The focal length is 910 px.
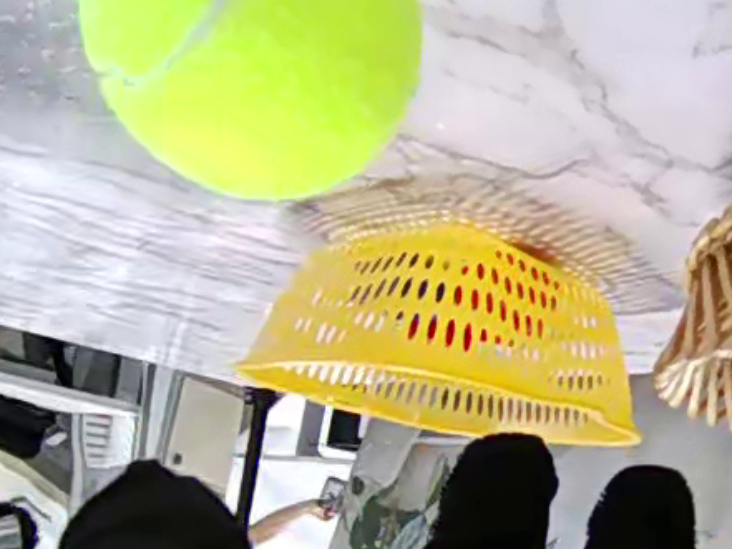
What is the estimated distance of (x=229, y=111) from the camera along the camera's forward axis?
185 millimetres

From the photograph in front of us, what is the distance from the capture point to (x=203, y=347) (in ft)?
2.773

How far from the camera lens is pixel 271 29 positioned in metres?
0.175

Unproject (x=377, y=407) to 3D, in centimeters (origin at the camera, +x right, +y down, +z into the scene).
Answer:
(0.7, 7.2, 49.7)

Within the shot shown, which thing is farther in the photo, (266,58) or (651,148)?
(651,148)

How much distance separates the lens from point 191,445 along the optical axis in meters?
1.485

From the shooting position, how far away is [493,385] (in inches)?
13.27

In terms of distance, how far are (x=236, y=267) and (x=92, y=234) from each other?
0.247 feet

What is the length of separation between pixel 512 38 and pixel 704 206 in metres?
0.110

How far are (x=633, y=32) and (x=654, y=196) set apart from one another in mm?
100

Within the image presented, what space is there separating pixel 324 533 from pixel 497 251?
3.039 feet

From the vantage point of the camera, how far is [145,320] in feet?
2.532

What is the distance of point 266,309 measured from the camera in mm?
638

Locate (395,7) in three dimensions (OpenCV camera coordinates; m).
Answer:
(0.007, -0.051, 0.190)

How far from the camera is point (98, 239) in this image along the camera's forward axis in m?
0.549

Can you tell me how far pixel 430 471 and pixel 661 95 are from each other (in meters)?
0.899

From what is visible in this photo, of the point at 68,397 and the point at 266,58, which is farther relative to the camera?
the point at 68,397

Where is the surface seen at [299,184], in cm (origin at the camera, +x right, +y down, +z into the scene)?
(-1.2, -1.8, 20.4)

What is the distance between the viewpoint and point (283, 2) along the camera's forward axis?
0.175 meters

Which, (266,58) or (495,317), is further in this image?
(495,317)

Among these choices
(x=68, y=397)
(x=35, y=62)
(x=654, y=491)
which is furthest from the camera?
(x=68, y=397)

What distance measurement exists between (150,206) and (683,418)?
0.567 meters

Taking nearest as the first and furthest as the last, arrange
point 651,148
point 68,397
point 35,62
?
point 651,148, point 35,62, point 68,397
